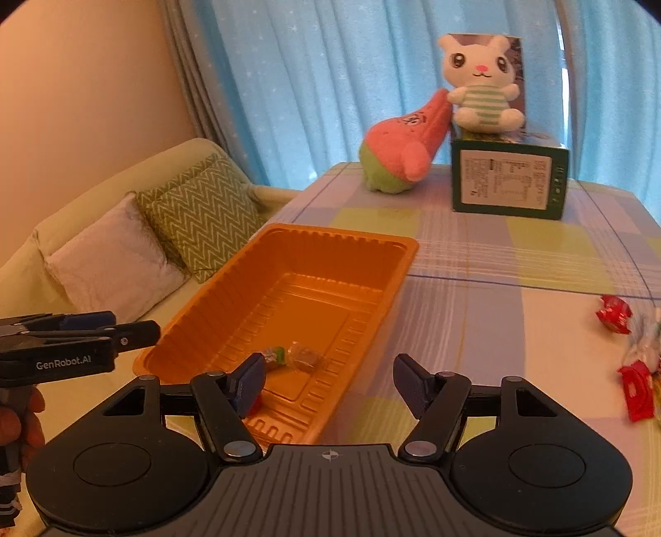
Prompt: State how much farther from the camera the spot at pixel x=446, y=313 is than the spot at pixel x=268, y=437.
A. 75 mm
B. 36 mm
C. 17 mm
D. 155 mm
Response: A. 75 mm

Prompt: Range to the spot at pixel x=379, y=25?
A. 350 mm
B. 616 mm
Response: B. 616 mm

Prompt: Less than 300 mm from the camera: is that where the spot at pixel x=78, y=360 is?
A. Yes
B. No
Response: A. Yes

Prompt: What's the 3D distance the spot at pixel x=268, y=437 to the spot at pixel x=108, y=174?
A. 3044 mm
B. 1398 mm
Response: B. 1398 mm

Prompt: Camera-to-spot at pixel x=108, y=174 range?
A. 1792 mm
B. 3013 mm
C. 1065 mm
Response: C. 1065 mm

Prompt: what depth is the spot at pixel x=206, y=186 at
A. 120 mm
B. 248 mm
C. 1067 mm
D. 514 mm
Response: C. 1067 mm

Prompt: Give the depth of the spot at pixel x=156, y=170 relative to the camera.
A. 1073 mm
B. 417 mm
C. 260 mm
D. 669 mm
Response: A. 1073 mm

